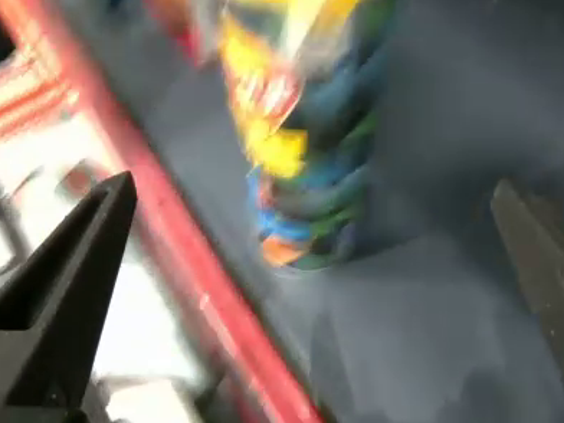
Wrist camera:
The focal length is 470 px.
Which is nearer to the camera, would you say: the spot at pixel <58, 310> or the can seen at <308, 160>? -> The spot at pixel <58, 310>, by the look of it.
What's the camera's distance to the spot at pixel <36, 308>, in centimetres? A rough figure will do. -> 8 cm or so.
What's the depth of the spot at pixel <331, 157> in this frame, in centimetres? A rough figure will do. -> The depth is 20 cm.
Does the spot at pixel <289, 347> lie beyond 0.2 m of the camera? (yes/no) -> yes
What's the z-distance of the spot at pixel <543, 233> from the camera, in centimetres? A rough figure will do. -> Looks like 10 cm.
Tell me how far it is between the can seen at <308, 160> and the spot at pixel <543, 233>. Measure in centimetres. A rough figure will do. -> Around 11 cm.
